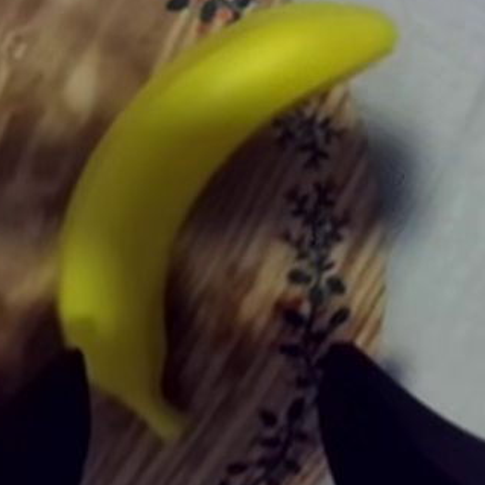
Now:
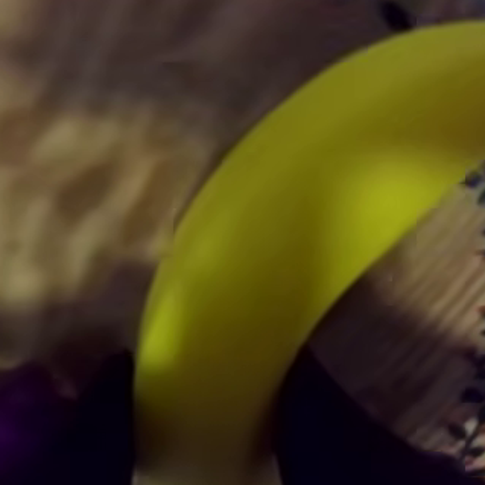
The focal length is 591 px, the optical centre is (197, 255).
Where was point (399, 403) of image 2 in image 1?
[244, 293]
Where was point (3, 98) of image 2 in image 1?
out of view
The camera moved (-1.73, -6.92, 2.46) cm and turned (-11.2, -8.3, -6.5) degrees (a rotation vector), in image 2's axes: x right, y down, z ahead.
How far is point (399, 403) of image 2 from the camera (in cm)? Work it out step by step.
In image 1: (244, 293)
Lens distortion: too large to triangulate
Estimated depth ~ 17.3 cm
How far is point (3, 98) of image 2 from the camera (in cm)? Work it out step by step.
In image 1: out of view, so can't triangulate
Estimated depth ~ 17.4 cm
